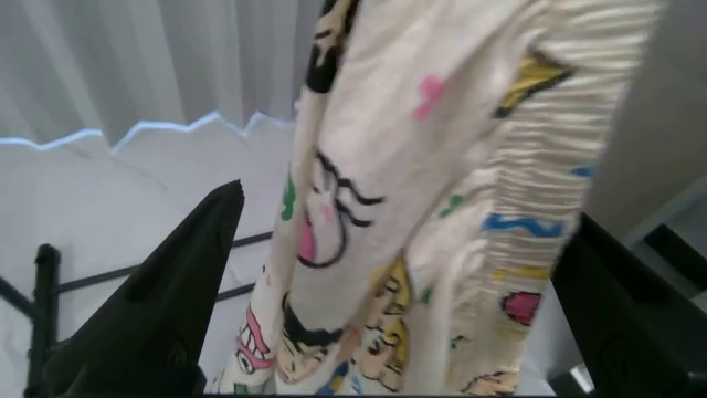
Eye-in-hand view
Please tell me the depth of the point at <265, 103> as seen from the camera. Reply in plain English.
I'd say 134.2 centimetres.
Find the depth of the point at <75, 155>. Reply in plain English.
110.2 centimetres, roughly.
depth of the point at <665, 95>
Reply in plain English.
About 104.1 centimetres from the camera.
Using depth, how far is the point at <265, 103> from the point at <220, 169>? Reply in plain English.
About 32.7 centimetres apart.
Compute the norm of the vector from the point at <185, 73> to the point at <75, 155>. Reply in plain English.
The distance is about 42.0 centimetres.
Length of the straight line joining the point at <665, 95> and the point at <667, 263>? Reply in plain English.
It's about 61.4 centimetres.
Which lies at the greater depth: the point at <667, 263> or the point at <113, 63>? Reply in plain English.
It would be the point at <667, 263>.
